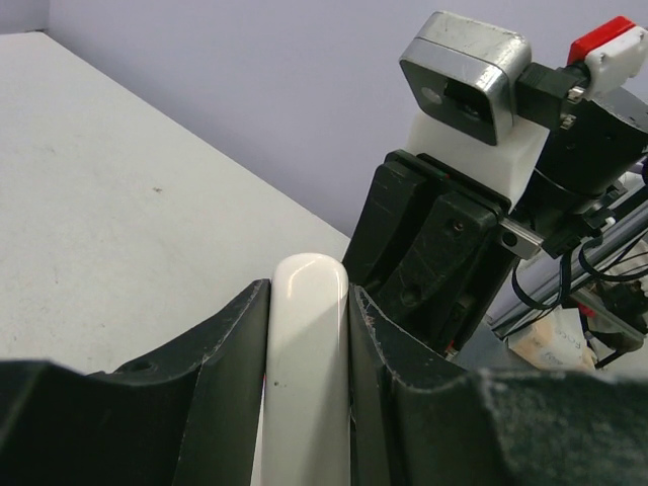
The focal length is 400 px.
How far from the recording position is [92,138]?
58.2 centimetres

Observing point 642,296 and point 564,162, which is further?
point 642,296

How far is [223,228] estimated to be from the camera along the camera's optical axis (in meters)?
0.591

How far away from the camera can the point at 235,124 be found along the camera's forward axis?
0.727 meters

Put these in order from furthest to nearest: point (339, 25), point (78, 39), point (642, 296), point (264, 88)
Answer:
point (642, 296)
point (78, 39)
point (264, 88)
point (339, 25)

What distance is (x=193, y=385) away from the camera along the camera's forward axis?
0.217 ft

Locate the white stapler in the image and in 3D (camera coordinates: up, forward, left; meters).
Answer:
[304,385], at (-0.043, 0.124, 0.005)

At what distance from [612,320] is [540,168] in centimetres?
126.9

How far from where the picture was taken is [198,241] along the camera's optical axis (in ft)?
1.801

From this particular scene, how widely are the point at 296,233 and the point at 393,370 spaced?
1.977 feet

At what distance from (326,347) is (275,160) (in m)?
0.652

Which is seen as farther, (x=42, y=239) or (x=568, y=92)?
(x=42, y=239)

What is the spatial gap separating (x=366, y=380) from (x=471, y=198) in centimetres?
10.3

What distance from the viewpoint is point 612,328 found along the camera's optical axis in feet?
4.098

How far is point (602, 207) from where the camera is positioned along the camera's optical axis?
25.6 cm

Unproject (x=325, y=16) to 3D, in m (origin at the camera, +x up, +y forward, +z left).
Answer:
(0.350, 0.600, -0.005)

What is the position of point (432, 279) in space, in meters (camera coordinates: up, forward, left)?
(-0.013, 0.164, -0.046)

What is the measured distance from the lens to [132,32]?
27.26 inches
